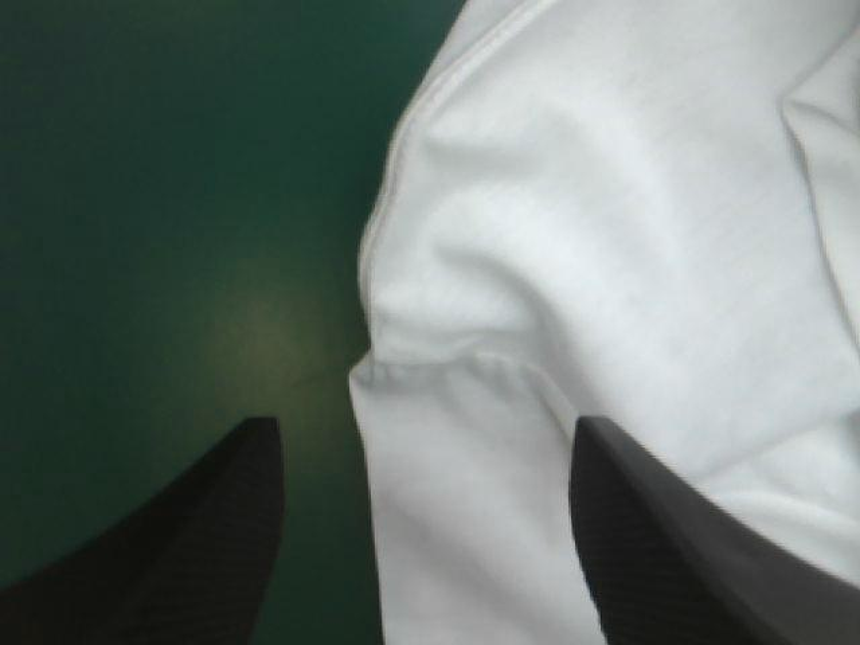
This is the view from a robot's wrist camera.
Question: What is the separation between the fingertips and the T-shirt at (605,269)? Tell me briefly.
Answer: The gap between the jaw tips and the T-shirt at (605,269) is about 6.9 cm.

